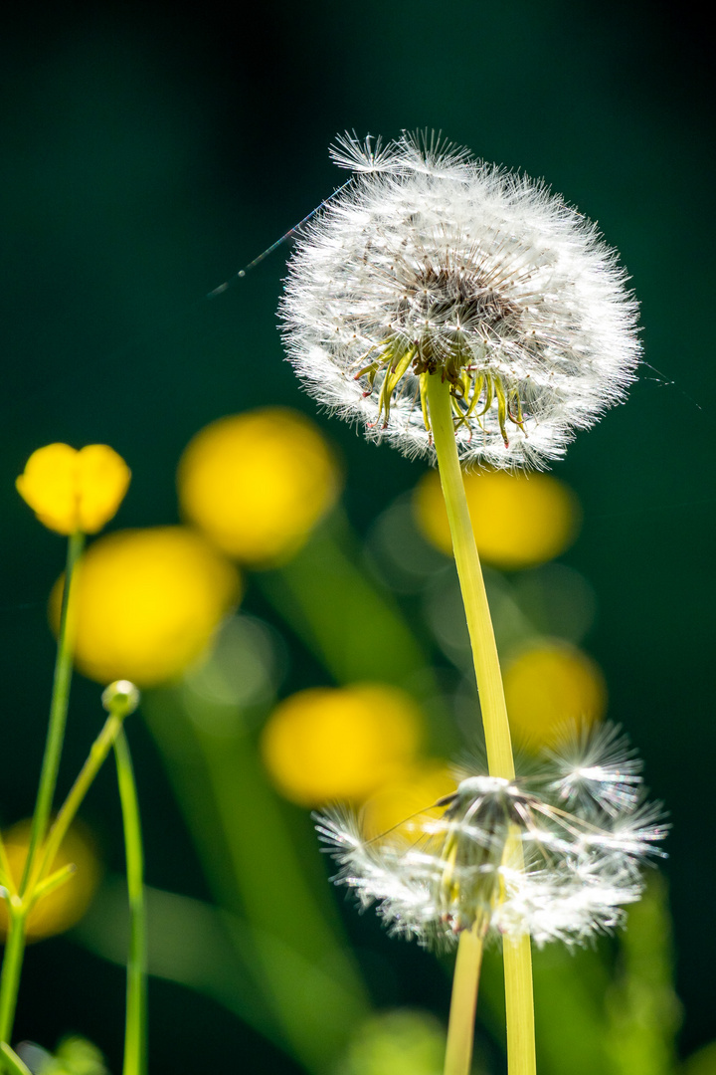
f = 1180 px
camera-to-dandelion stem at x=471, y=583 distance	14.4 centimeters.
